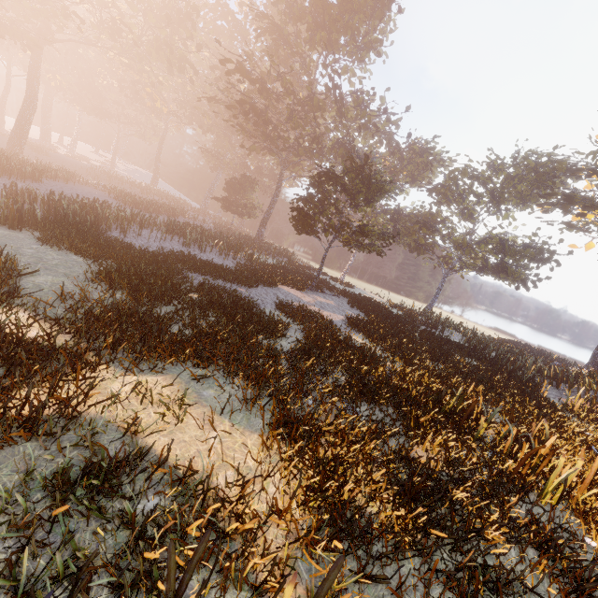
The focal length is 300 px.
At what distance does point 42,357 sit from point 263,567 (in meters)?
4.64

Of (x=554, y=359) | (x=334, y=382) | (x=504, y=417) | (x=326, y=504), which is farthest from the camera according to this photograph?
(x=554, y=359)

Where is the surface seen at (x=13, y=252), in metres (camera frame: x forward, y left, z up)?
(8.70, 8.31, 1.35)

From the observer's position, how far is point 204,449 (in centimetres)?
430

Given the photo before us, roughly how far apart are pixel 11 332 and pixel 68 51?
59371 millimetres

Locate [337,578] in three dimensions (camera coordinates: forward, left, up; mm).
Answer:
(3139, -407, -2938)

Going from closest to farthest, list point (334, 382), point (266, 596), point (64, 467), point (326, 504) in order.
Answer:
point (266, 596)
point (64, 467)
point (326, 504)
point (334, 382)

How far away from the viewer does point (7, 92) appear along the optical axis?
44.9 metres

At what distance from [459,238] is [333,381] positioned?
27.1 m

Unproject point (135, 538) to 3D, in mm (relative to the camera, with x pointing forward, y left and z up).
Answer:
(2807, 1530, -2250)

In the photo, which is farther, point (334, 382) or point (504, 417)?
point (504, 417)

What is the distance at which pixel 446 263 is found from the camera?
1501 inches

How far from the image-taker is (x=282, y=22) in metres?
26.7

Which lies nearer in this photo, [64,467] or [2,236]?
[64,467]

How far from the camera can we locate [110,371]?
17.1 ft

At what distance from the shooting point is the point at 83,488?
10.6 feet

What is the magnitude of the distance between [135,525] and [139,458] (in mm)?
1054

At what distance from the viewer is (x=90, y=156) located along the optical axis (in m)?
64.3

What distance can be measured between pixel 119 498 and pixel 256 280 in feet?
44.1

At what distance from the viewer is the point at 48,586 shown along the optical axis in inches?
90.0

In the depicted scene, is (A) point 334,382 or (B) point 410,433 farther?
(A) point 334,382

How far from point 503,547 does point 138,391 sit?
5.80m

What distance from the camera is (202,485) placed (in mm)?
3758
